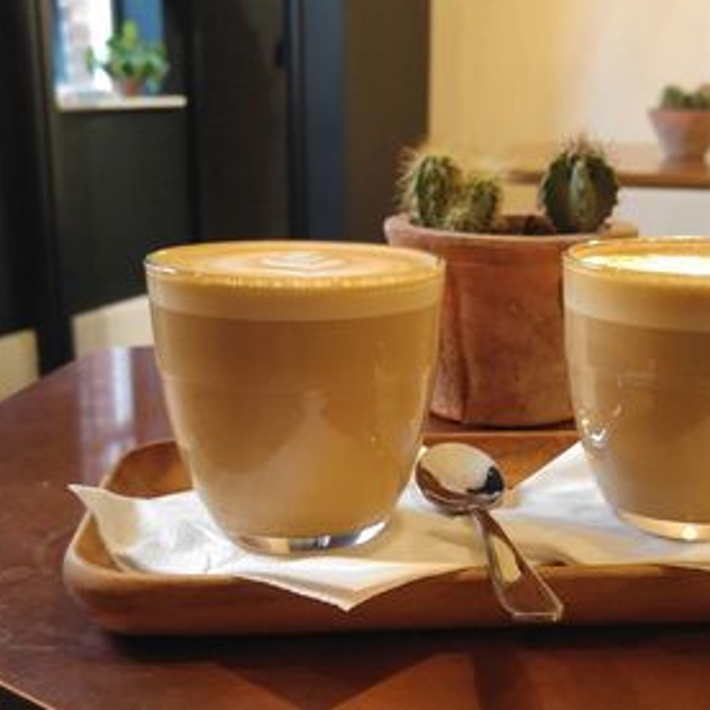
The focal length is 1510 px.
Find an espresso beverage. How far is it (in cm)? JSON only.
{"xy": [296, 380], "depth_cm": 42.0}
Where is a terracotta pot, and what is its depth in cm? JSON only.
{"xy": [501, 324], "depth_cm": 58.8}
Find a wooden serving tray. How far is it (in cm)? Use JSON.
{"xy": [577, 585], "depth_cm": 42.3}
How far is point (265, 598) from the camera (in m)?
0.410
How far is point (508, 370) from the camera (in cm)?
59.5
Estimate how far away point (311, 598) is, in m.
0.410
